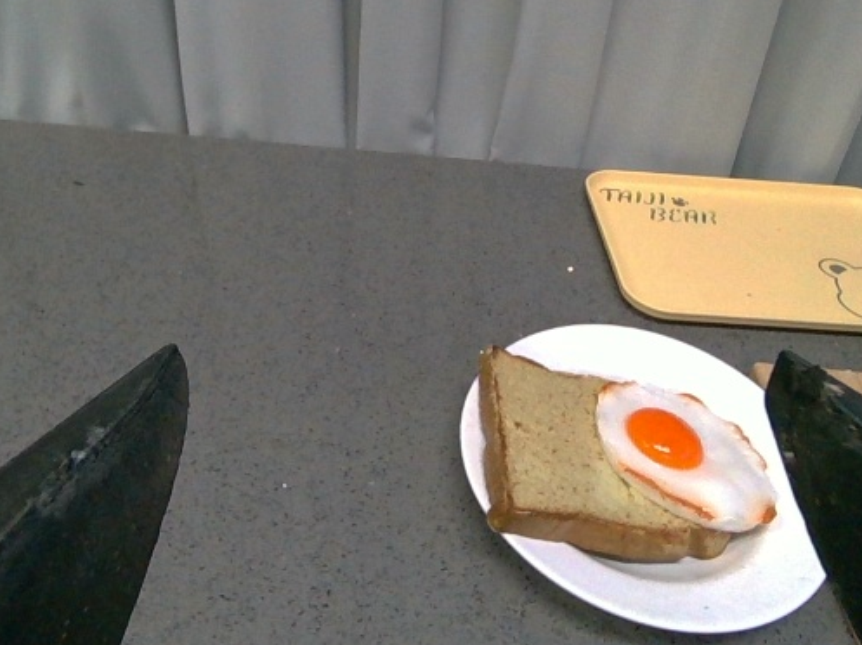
**Question:** What is the distance that the fingertips are from the plate seen at x=639, y=597? A rough figure will do.
**Answer:** It's 28cm.

